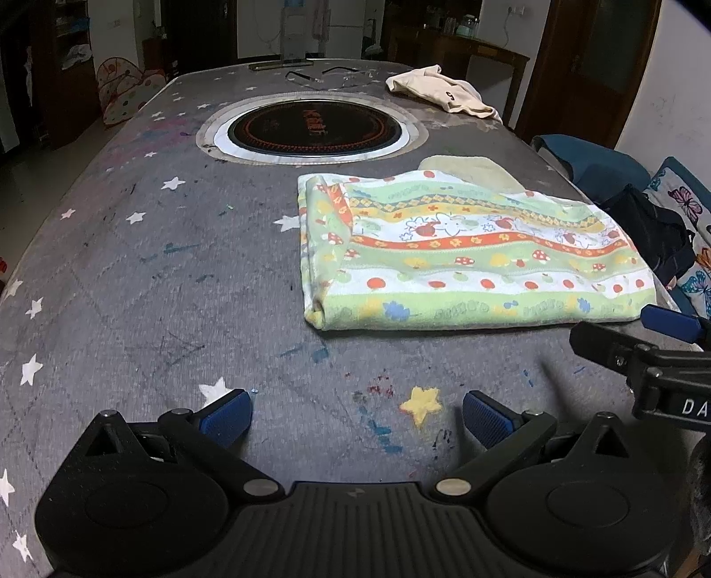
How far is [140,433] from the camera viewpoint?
0.08 m

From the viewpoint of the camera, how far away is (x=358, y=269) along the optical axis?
17.9 cm

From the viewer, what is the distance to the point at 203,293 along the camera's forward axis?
0.642ft

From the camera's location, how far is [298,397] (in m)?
0.16

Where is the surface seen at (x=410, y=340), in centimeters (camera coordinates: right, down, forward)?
(3.1, 1.6, 18.9)

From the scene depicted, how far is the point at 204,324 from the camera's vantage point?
18.2 centimetres

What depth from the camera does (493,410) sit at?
0.370 ft

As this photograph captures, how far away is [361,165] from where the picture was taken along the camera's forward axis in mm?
313

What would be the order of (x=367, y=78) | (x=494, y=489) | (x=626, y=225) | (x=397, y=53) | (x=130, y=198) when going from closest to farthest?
(x=494, y=489)
(x=130, y=198)
(x=367, y=78)
(x=626, y=225)
(x=397, y=53)

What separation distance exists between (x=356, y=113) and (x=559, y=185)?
1.026 ft

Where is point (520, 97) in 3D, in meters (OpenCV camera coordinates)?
(1.214, -1.603, 1.847)

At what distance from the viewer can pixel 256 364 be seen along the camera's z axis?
16.9 cm

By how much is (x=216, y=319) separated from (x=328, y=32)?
15.120ft

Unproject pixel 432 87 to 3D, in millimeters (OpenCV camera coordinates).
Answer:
(132, -398, 476)

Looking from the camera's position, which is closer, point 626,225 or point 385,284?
point 385,284

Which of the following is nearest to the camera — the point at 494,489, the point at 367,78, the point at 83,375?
the point at 494,489

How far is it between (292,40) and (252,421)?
4.82 meters

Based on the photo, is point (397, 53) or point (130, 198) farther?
point (397, 53)

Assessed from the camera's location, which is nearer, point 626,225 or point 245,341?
point 245,341

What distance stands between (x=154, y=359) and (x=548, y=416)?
0.632 feet

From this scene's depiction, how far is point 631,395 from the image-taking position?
0.568 ft

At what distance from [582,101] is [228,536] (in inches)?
101.82

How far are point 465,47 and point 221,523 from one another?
240.4cm
